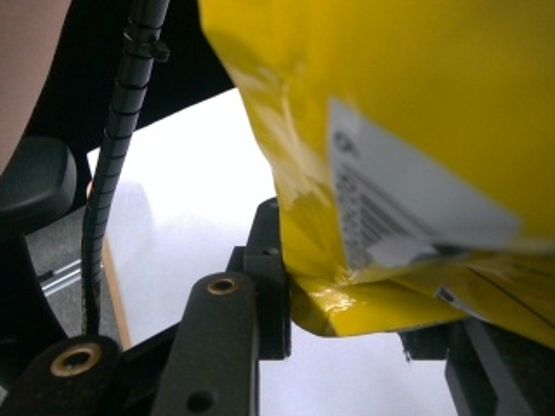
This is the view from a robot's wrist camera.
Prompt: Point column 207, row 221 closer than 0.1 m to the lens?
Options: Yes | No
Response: No

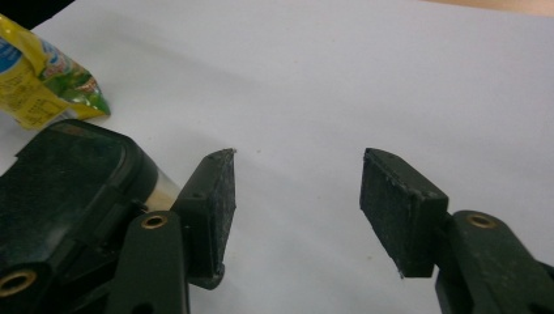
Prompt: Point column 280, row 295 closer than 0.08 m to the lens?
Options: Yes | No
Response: No

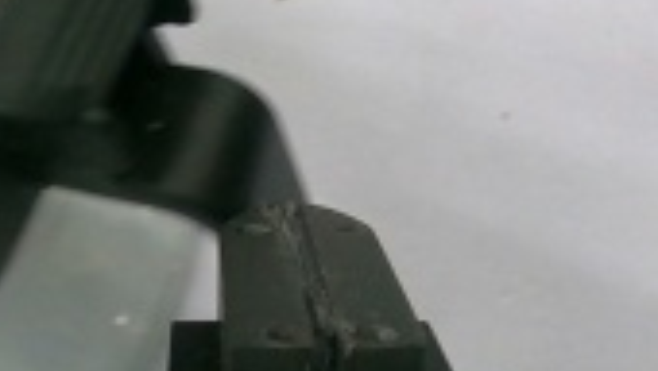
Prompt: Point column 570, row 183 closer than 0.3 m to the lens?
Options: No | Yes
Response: Yes

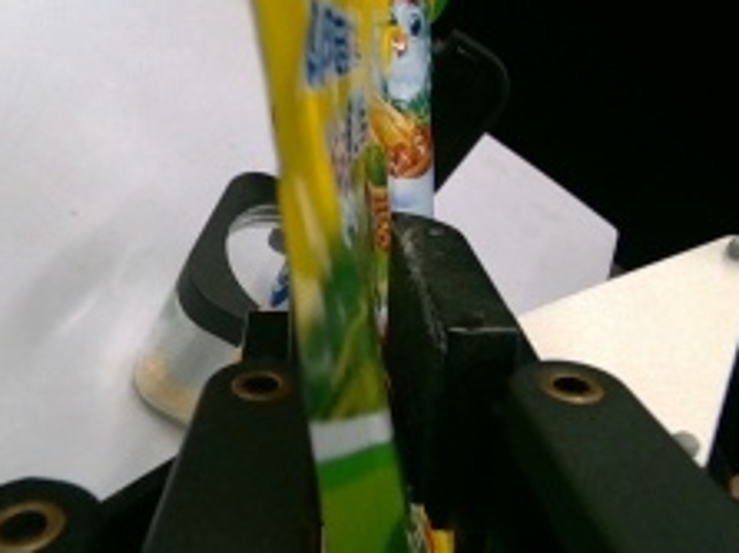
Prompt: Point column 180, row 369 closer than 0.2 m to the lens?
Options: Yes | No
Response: No

